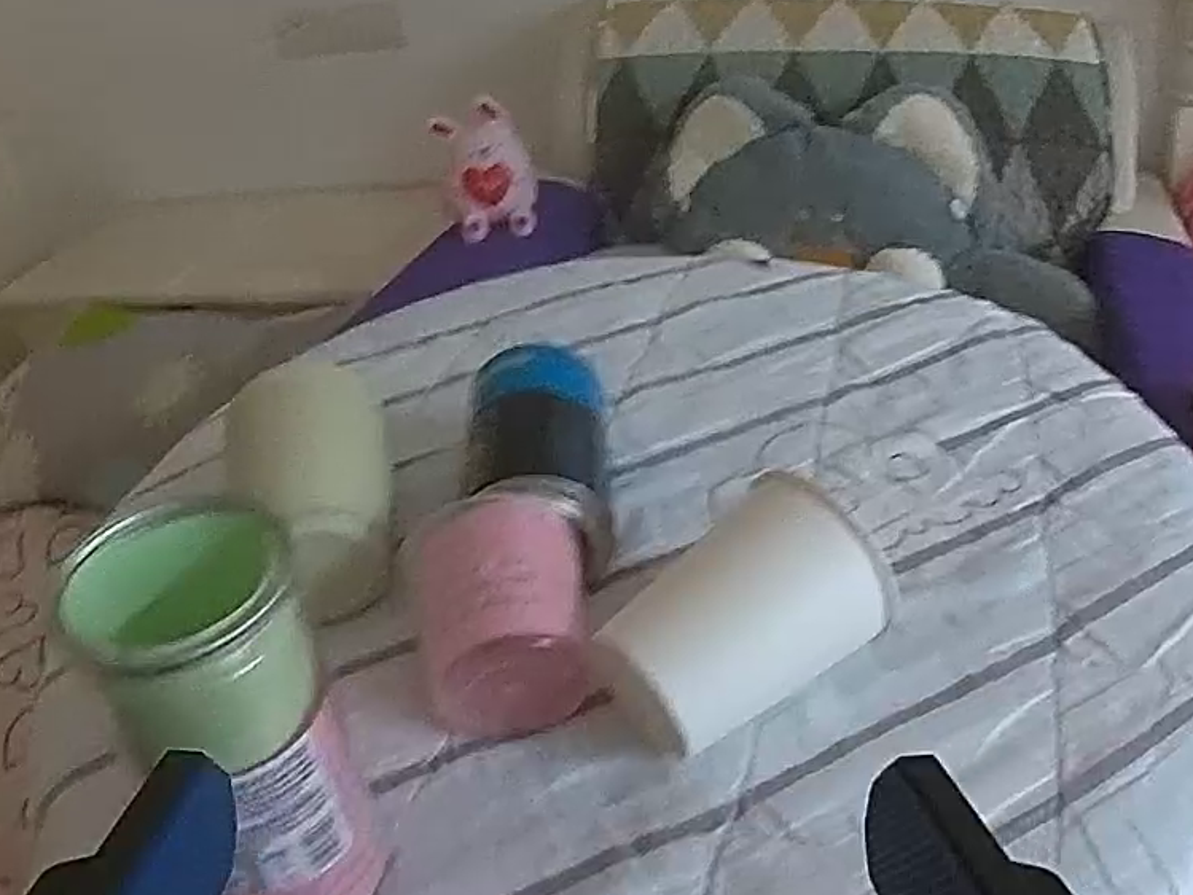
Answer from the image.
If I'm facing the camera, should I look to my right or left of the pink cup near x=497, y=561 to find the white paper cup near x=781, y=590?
Left
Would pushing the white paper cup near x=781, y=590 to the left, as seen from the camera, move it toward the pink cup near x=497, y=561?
Yes
